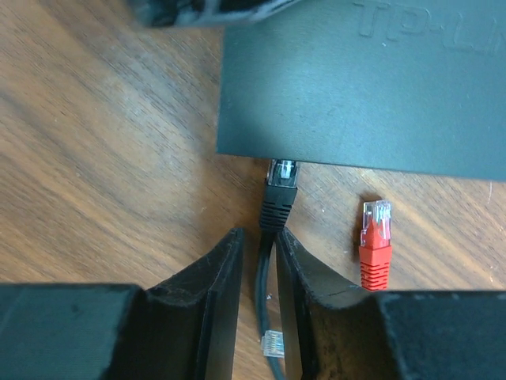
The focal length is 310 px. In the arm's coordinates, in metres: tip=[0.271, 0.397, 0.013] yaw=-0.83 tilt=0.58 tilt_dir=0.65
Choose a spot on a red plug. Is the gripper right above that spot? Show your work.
Red plug: pixel (375, 249)
Going straight down, the gripper lands at: (256, 231)
Gap right in the image ≈ 0.053 m
Gap up in the image ≈ -0.004 m
Image right, in the arm's axes = (cos(yaw), sin(yaw)) = (cos(-0.83), sin(-0.83)) = (0.675, -0.738)
Image up, in the arm's axes = (-sin(yaw), cos(yaw)) = (0.738, 0.675)
Move = gap right × image right + gap up × image up = 0.053 × (0.675, -0.738) + (-0.004) × (0.738, 0.675) = (0.033, -0.042) m
New position = tip + move = (0.271, 0.397) + (0.033, -0.042) = (0.304, 0.355) m
Length of the move = √(0.033² + (-0.042)²) = 0.053 m
Lined up (within 0.02 m)? 0.053 ≥ 0.02, so no
